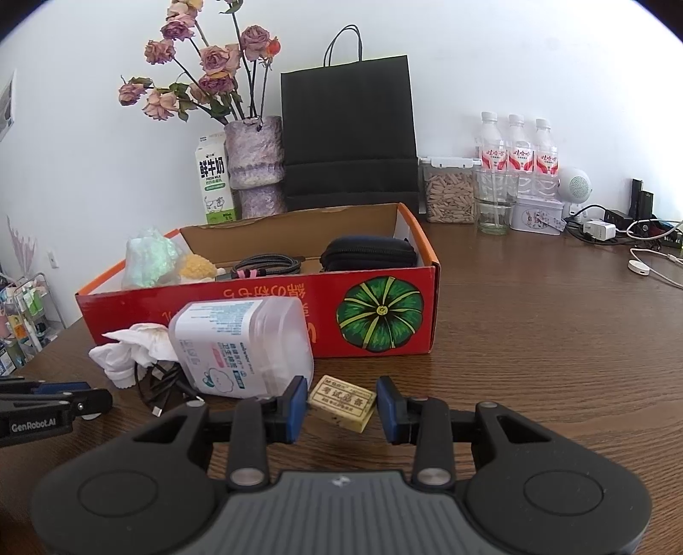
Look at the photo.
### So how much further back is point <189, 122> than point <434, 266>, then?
The distance from the camera to point <189, 122> minus the distance to point <434, 266> comes out to 18.3 inches.

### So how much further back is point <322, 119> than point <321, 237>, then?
The distance from the camera to point <322, 119> minus the distance to point <321, 237> comes out to 4.0 inches.

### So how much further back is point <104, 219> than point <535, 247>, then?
The distance from the camera to point <104, 219> minus the distance to point <535, 247> comes out to 17.7 inches.

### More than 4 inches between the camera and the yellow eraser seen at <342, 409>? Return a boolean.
true

